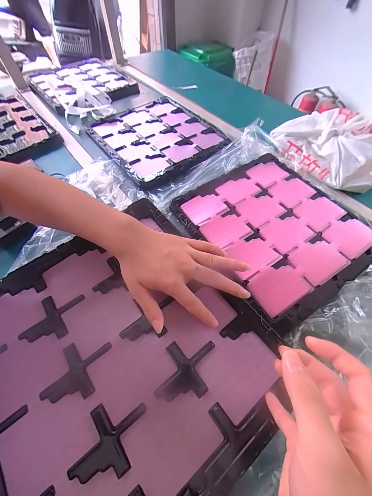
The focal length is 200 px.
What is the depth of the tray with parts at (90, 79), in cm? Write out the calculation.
Endpoints: (35, 92), (131, 78)
True size ≈ 39.5 cm
Apparent size = √((131 − 35)² + (92 − 78)²) = 97 px
Distance from the camera = focal length × true size / apparent size = 200 × 39.5 / 97 = 81.4 cm
